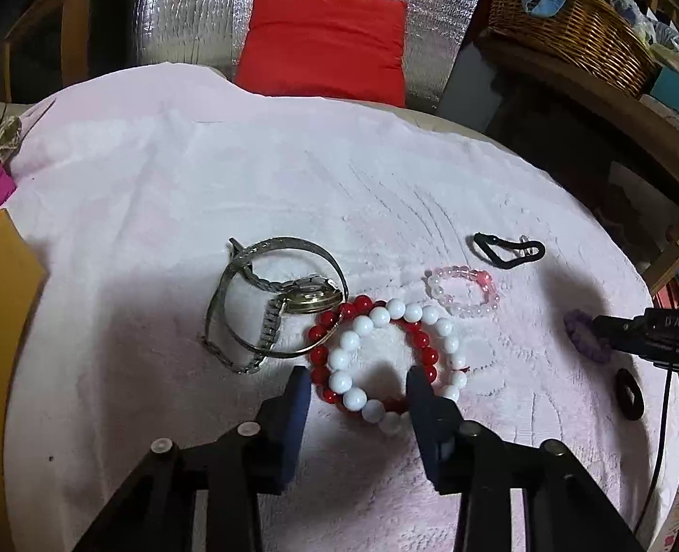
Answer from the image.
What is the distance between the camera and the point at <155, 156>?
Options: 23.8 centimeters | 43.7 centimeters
23.8 centimeters

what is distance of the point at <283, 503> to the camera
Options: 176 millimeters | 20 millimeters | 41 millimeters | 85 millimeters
85 millimeters

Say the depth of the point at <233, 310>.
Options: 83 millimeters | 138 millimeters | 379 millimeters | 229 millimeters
138 millimeters

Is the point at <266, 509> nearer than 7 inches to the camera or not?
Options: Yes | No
Yes

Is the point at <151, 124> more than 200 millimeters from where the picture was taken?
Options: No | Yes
Yes

